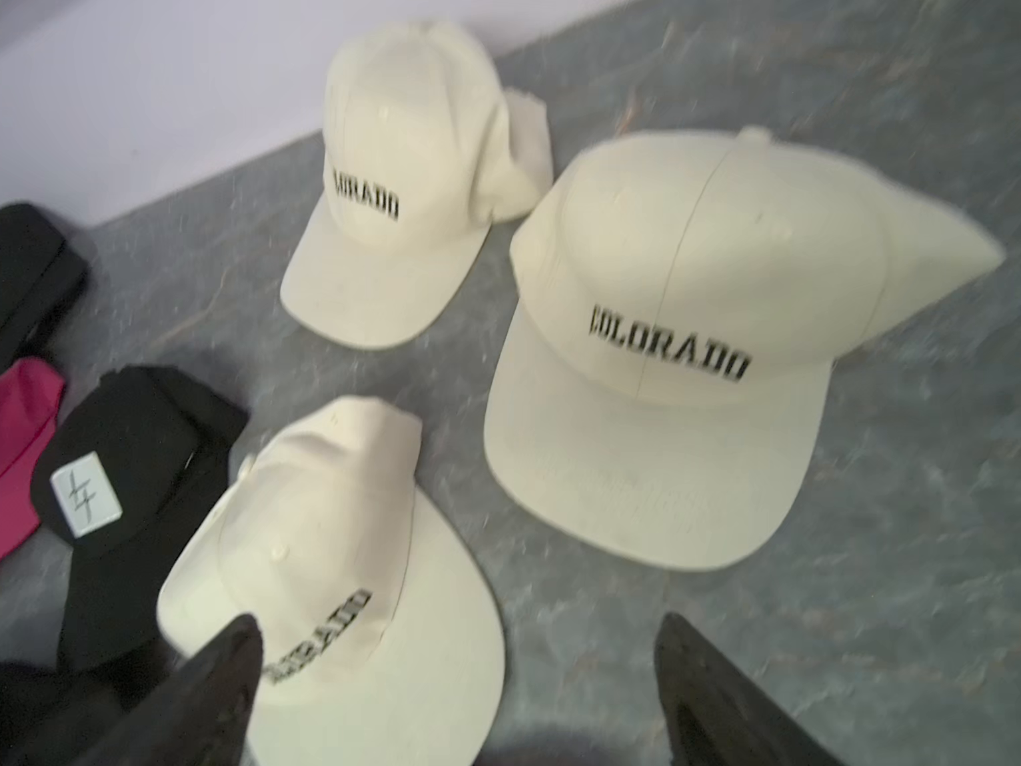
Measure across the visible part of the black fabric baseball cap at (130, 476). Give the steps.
Real size ~ 22.6 cm
Opposite edges: (62, 627), (179, 371)
Apparent size = sqrt((179 - 62)**2 + (627 - 371)**2) = 281 px
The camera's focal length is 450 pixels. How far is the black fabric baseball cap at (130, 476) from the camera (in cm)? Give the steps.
Distance = focal length * real size / apparent size = 450 * 22.6 / 281 = 36.2 cm
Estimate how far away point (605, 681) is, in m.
0.228
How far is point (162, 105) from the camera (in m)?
0.459
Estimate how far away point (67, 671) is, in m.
0.345
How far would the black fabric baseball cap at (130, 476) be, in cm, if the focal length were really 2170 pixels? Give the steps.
Distance = focal length * real size / apparent size = 2170 * 22.6 / 281 = 174.5 cm
